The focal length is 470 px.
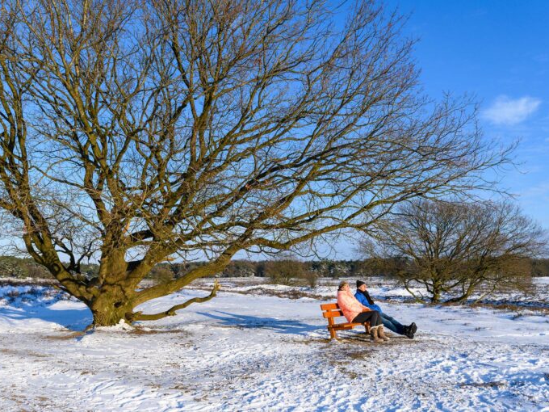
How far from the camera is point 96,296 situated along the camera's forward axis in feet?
38.3

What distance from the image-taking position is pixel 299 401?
17.6 ft

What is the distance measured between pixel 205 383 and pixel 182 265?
4.40m

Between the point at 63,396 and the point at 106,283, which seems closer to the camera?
the point at 63,396

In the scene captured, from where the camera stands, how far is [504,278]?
81.4 feet

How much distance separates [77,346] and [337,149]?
22.3 feet

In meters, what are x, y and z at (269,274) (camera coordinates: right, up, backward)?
(-0.60, -7.67, -52.41)

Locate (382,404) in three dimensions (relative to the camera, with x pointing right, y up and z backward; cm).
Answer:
(119, -220, -521)

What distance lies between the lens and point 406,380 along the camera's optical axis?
6175mm

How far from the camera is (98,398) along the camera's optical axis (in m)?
5.54

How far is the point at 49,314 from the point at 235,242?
10.4 meters

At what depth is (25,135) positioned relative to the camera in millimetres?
11269

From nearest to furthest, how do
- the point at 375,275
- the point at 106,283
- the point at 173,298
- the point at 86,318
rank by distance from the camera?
the point at 106,283, the point at 86,318, the point at 173,298, the point at 375,275

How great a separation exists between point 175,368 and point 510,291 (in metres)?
24.7

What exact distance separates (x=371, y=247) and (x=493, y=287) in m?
13.8

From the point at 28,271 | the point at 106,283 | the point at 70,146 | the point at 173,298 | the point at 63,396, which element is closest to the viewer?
the point at 63,396

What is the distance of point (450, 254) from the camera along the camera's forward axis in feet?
85.8

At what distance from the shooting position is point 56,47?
32.2 ft

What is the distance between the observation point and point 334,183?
34.9ft

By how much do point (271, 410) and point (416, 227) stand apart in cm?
2065

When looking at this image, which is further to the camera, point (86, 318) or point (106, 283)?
point (86, 318)

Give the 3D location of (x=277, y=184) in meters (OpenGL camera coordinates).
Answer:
(0.06, 0.46, -9.94)

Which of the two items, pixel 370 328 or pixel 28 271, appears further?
pixel 28 271
